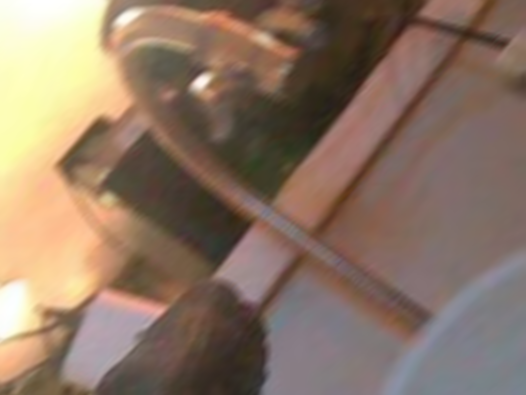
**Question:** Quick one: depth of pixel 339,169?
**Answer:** 58.4 cm

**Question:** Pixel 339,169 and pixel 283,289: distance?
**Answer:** 9.9 cm

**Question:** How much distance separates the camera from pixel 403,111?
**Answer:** 62.3 cm

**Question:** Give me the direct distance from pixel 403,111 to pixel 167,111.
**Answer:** 21.5 cm

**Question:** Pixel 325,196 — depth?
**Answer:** 57.8 cm

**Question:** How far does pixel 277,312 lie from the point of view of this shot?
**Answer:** 55.7 cm

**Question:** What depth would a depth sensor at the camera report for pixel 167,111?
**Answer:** 49.1 cm

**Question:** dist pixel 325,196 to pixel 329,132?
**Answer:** 4.8 cm

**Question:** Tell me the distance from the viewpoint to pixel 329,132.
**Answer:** 58.4 cm

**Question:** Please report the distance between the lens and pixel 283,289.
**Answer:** 56.4 cm

